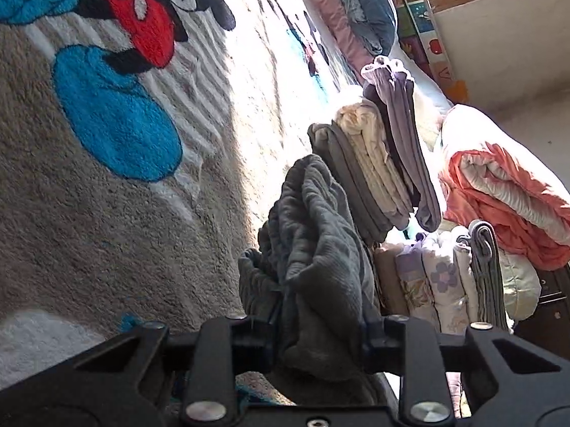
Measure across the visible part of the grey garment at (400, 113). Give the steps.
Real size ≈ 28.5 cm
Endpoints: (379, 56), (441, 219)
Size in the image = √((441 − 379)² + (219 − 56)²) = 174 px
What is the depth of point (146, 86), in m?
0.236
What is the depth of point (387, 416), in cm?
6.0
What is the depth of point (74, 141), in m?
0.169
